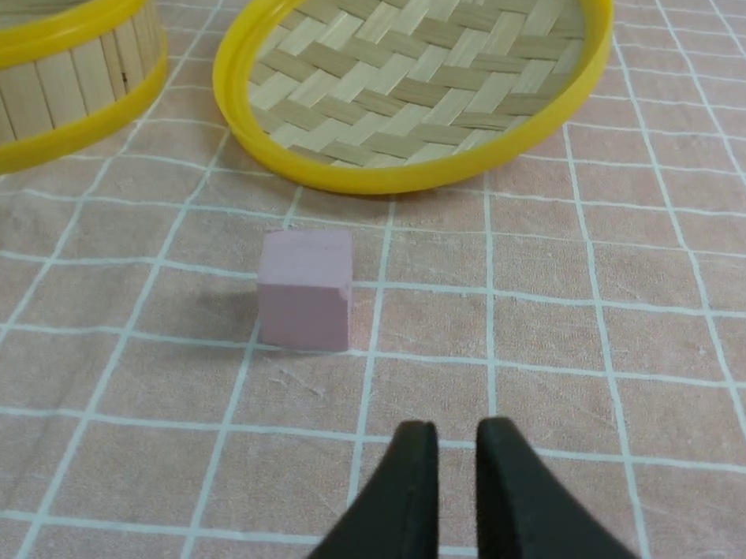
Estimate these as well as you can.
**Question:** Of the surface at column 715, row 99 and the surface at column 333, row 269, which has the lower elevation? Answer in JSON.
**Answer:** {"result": "surface at column 715, row 99"}

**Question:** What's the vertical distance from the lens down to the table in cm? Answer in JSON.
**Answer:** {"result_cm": 21.4}

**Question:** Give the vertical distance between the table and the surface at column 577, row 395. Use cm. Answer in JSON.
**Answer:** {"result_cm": 0.0}

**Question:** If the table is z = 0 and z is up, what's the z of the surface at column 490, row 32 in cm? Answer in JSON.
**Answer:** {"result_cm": 4.1}

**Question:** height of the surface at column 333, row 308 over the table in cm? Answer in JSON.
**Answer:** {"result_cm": 2.4}

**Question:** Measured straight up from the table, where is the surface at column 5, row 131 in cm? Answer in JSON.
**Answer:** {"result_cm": 2.1}

